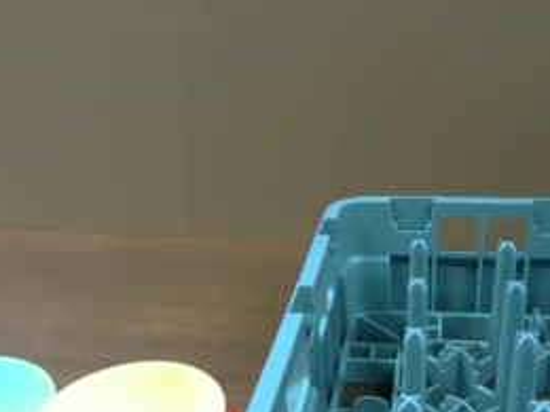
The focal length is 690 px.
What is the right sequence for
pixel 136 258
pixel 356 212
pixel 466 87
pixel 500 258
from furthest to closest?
pixel 136 258 → pixel 466 87 → pixel 356 212 → pixel 500 258

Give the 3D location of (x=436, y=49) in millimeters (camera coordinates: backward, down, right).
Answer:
(-565, -129, 135)

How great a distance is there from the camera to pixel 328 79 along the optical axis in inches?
23.59

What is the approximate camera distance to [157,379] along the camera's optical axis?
1.053ft

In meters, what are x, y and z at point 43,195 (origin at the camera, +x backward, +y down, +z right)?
(-0.725, -0.009, -0.229)

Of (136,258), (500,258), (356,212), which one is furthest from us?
(136,258)

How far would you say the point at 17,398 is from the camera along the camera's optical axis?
404 mm

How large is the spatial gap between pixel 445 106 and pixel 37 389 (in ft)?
1.25

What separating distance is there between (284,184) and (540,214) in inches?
10.28

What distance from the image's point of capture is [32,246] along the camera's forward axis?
2.314ft

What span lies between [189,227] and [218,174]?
0.218 ft

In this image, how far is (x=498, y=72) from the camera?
55.6 centimetres

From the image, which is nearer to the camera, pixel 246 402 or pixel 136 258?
pixel 246 402

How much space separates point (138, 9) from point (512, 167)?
1.157 ft

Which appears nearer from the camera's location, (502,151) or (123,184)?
(502,151)

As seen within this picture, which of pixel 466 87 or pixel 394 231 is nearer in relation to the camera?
pixel 394 231

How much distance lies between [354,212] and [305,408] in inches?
6.94

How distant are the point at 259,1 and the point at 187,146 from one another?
0.15m

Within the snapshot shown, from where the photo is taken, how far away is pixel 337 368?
42.7cm

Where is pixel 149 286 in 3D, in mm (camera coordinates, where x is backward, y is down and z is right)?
(-605, 70, -106)

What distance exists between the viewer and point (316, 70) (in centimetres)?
59.9

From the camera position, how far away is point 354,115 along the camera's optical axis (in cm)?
60.3

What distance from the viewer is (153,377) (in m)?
0.32
